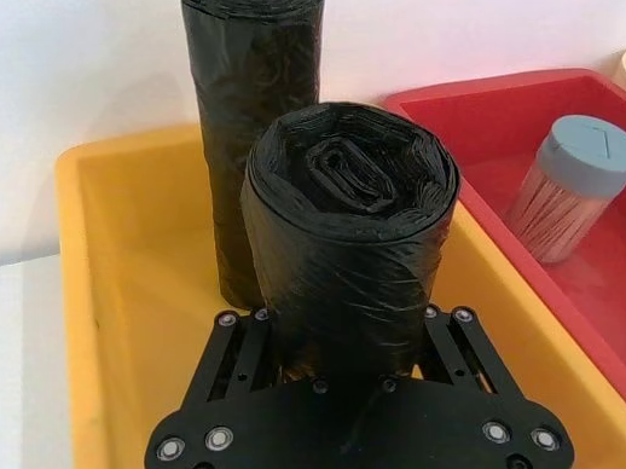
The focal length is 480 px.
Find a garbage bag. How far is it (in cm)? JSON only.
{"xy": [347, 319], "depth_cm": 11.0}
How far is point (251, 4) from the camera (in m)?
0.156
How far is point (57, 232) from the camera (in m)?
0.289
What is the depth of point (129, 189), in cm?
27.0
